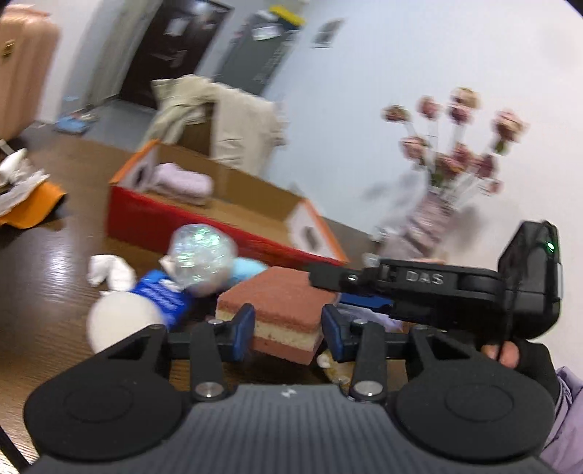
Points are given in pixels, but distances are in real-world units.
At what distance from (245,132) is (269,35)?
2.125 meters

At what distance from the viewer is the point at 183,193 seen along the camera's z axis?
16.34 inches

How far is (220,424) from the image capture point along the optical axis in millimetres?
46

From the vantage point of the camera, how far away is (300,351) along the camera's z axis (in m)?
0.149

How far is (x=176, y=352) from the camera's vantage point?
0.089m

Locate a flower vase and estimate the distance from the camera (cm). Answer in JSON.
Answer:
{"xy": [437, 219], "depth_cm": 69.2}

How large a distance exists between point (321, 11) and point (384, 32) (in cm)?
142.5

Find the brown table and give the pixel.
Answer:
(47, 292)

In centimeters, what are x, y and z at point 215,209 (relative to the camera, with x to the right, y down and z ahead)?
(-13.6, -6.1, 47.6)

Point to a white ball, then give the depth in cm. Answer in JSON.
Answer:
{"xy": [120, 321], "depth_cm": 15.6}

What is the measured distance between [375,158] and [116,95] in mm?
4423

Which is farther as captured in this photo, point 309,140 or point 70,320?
point 309,140

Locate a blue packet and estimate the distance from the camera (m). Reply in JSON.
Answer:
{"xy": [160, 295], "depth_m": 0.228}

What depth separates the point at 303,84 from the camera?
189.7cm

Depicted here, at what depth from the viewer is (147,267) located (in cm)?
28.0

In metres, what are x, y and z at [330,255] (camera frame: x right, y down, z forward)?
(0.061, 0.019, 0.419)

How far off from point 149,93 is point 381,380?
4802 mm

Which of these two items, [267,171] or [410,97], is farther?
[267,171]

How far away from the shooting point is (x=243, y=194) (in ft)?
1.723

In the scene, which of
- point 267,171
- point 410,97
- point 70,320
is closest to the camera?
point 70,320

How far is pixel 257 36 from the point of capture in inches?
87.73

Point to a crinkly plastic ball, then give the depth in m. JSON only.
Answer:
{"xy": [200, 252], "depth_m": 0.234}
